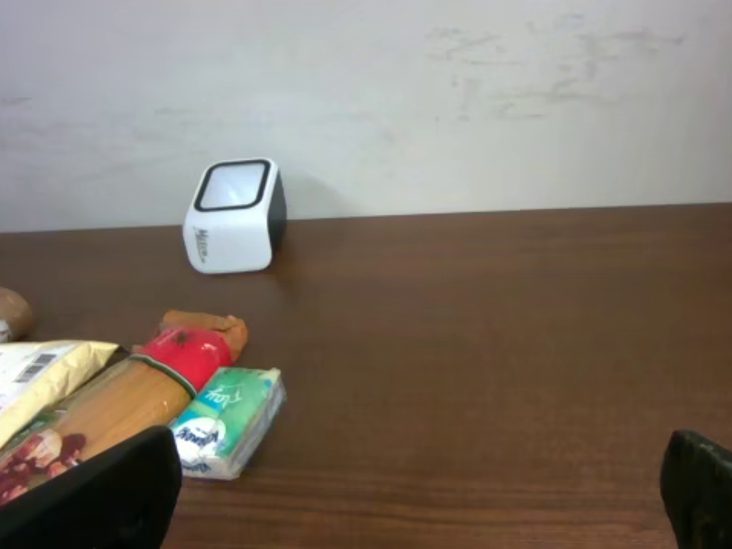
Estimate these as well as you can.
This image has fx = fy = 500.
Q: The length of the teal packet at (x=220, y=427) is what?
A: 3.0 inches.
